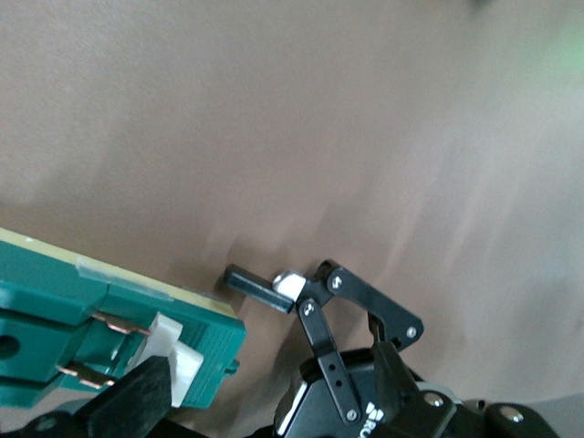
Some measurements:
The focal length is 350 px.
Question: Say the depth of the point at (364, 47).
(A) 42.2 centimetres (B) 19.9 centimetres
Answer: B

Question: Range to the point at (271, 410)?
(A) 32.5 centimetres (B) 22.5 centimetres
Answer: B

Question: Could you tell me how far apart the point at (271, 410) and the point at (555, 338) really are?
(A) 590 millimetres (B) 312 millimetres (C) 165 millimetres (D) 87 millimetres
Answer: B

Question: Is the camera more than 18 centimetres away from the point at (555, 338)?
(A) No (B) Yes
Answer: B

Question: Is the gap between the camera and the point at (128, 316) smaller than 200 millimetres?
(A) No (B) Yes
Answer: B

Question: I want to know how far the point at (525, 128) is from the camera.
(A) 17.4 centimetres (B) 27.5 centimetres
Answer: B

